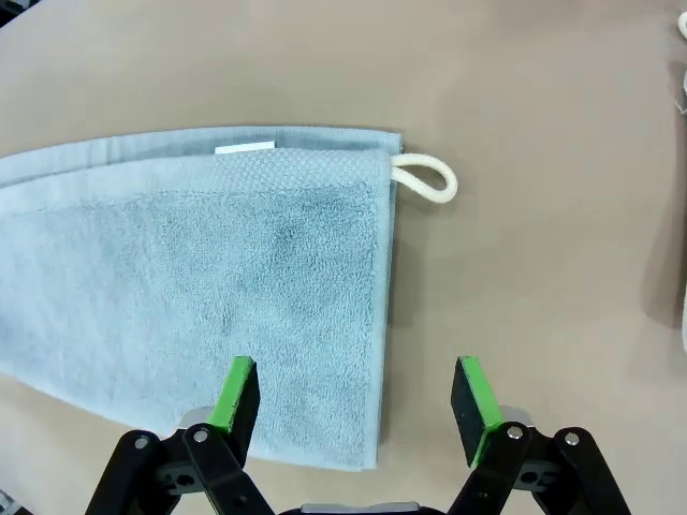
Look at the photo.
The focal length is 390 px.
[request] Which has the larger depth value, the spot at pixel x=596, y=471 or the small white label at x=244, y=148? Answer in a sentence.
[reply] My answer is the small white label at x=244, y=148.
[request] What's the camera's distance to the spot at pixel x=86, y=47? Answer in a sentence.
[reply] It's 18.1 centimeters away.
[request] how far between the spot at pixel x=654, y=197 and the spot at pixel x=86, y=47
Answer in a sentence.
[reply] The distance is about 33.6 centimeters.
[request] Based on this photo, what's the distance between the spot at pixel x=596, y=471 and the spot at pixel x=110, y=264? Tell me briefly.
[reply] Around 24.8 centimeters, point to point.
